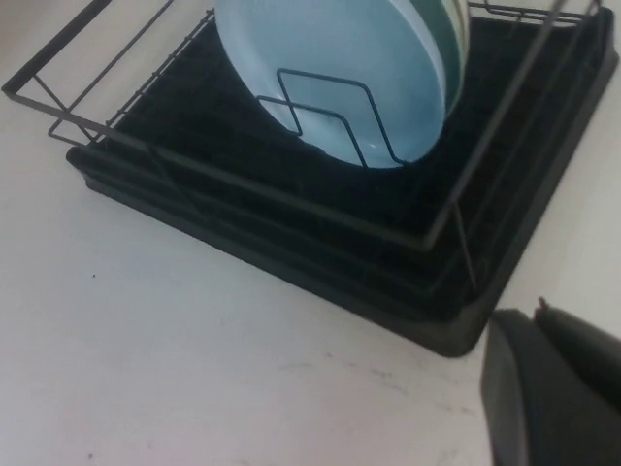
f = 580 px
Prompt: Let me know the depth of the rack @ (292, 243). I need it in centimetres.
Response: 44.5 centimetres

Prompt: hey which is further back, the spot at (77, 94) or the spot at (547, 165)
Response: The spot at (77, 94)

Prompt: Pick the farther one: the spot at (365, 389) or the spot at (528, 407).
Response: The spot at (365, 389)

